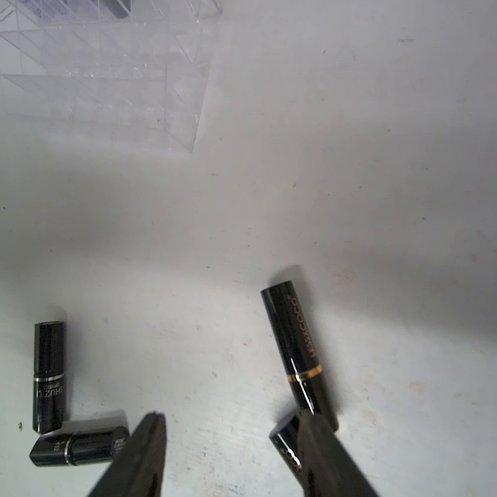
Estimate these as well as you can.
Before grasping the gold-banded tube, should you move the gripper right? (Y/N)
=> Y.
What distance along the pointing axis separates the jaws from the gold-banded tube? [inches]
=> 2.7 inches more.
